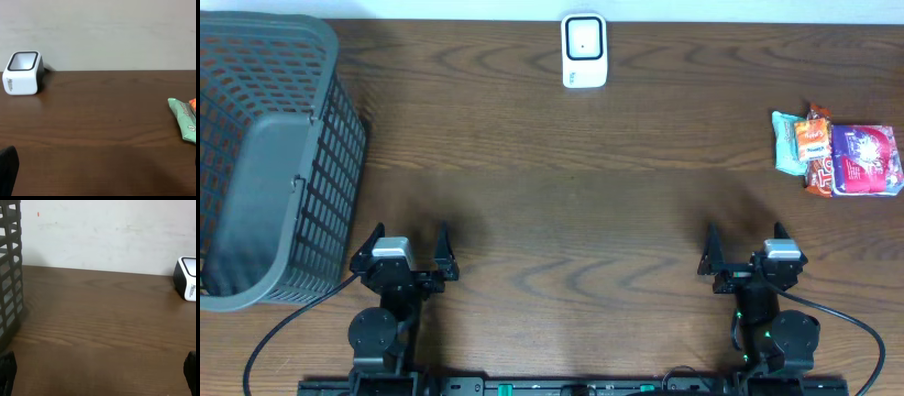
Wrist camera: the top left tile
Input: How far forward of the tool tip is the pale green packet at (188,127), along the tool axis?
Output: approx. 19.8 centimeters
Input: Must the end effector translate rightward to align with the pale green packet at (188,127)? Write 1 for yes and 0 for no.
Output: 1
